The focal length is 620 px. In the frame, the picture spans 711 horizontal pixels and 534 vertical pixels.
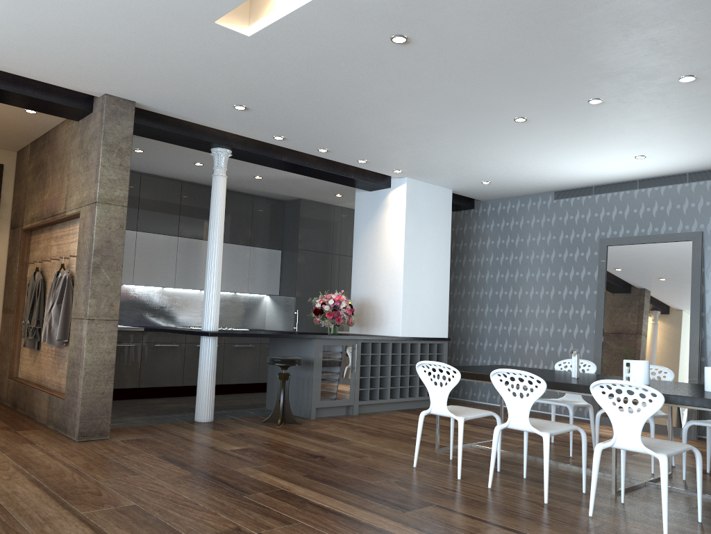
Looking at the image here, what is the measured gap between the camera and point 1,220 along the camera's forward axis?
743 cm

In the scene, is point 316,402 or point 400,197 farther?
point 400,197

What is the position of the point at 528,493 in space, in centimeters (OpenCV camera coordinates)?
(117, 153, 417)

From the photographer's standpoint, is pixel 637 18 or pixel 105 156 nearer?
pixel 637 18

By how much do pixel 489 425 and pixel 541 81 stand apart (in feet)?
12.9

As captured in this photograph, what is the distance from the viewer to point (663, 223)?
731cm

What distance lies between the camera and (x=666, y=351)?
7.02m

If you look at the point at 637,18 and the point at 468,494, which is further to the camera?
the point at 468,494

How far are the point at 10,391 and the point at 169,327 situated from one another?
215 centimetres

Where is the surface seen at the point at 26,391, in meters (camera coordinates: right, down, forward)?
(-3.39, 1.28, 6.34)

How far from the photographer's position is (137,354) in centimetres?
782

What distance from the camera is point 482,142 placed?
634 centimetres

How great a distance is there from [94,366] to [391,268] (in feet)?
13.0

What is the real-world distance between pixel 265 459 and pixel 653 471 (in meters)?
3.08

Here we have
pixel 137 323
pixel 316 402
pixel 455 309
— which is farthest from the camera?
pixel 455 309

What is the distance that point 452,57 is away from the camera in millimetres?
4368

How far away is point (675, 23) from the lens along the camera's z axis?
3.76 m

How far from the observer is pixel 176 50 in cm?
445

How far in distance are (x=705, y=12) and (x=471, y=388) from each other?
21.1 feet

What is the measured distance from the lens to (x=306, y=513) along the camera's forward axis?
3524 millimetres

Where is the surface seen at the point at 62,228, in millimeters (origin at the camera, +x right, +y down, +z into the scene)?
(-3004, -395, 6306)

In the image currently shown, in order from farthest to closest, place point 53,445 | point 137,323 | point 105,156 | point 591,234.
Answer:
point 137,323, point 591,234, point 105,156, point 53,445

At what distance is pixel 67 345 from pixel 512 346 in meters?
5.72
